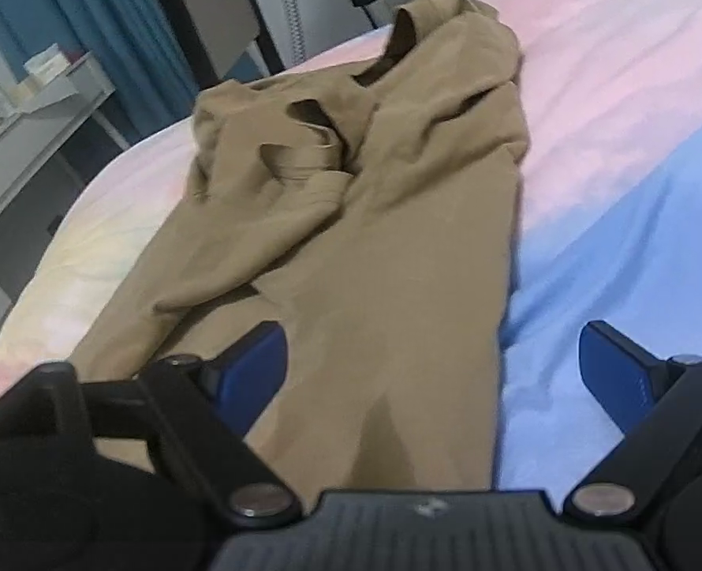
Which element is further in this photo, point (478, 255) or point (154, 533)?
point (478, 255)

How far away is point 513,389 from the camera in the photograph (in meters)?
0.209

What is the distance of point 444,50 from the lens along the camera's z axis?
14.02 inches

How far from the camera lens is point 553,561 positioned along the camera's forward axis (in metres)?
0.052

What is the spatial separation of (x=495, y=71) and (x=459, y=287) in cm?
16.9

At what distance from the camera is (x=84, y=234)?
566 millimetres

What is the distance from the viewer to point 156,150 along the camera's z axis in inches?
23.93

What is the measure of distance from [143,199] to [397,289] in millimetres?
364

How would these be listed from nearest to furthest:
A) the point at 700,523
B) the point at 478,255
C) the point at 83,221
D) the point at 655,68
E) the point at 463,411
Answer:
the point at 700,523, the point at 463,411, the point at 478,255, the point at 655,68, the point at 83,221

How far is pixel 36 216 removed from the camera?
177.7cm

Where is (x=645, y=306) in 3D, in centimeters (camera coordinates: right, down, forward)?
(11.2, 1.1, 20.6)

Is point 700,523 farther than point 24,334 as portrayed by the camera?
No

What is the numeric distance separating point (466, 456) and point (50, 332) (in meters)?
0.405

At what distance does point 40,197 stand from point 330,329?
6.166ft

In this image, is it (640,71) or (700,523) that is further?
(640,71)

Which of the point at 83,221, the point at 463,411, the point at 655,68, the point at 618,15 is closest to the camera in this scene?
the point at 463,411

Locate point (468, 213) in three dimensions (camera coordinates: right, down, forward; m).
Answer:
(0.057, -0.035, 0.282)

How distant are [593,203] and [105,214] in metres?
0.483

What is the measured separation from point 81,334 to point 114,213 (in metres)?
0.163

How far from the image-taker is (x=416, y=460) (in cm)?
19.9

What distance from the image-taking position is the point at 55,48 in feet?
5.275

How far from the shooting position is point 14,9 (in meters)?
1.623

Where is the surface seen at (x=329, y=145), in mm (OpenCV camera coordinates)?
(-14, -85, 355)
